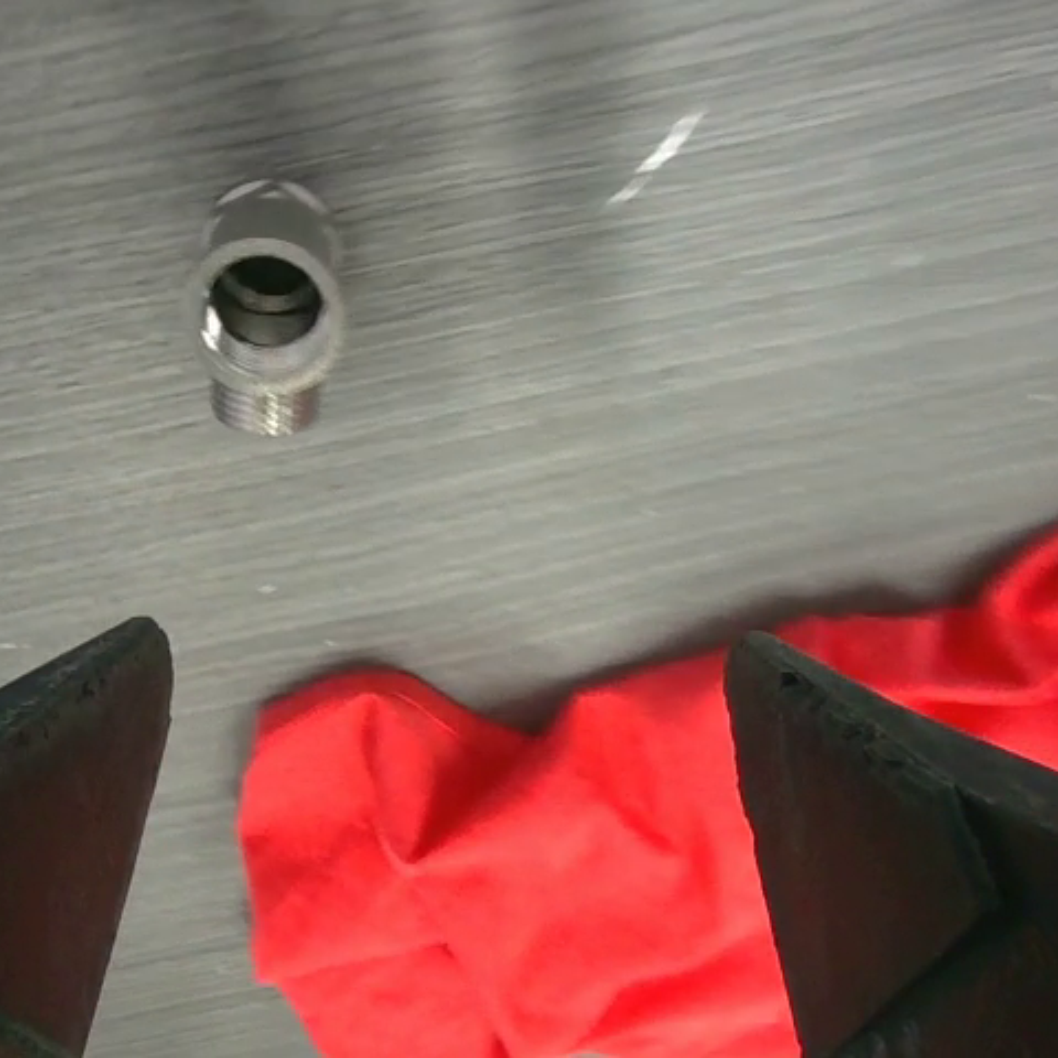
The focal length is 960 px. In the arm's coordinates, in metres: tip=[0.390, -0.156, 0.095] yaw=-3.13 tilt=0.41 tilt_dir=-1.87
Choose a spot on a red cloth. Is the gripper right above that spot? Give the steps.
Red cloth: pixel (1045, 717)
Going straight down, the gripper lands at: (404, 462)
Gap right in the image: about 0.157 m
Gap up in the image: about -0.067 m
Image right, in the arm's axes = (cos(yaw), sin(yaw)) = (cos(-3.13), sin(-3.13)) = (-1.000, -0.012)
Image up, in the arm's axes = (-sin(yaw), cos(yaw)) = (0.012, -1.000)
Move = gap right * image right + gap up * image up = 0.157 * (-1.000, -0.012) + (-0.067) * (0.012, -1.000) = (-0.158, 0.065) m
New position = tip + move = (0.390, -0.156) + (-0.158, 0.065) = (0.232, -0.091) m
Length of the move = sqrt((-0.158)^2 + 0.065^2) = 0.171 m
Lined up (within 0.02 m)? 0.171 >= 0.02, so no
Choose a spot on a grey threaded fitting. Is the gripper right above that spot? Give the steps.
Grey threaded fitting: pixel (267, 331)
Going straight down, the gripper lands at: (404, 462)
Gap right in the image: about -0.025 m
Gap up in the image: about 0.042 m
Image right, in the arm's axes = (cos(yaw), sin(yaw)) = (cos(-3.13), sin(-3.13)) = (-1.000, -0.012)
Image up, in the arm's axes = (-sin(yaw), cos(yaw)) = (0.012, -1.000)
Move = gap right * image right + gap up * image up = -0.025 * (-1.000, -0.012) + 0.042 * (0.012, -1.000) = (0.026, -0.042) m
New position = tip + move = (0.390, -0.156) + (0.026, -0.042) = (0.416, -0.198) m
Length of the move = sqrt(0.026^2 + (-0.042)^2) = 0.049 m
Lined up (within 0.02 m)? 0.049 >= 0.02, so no
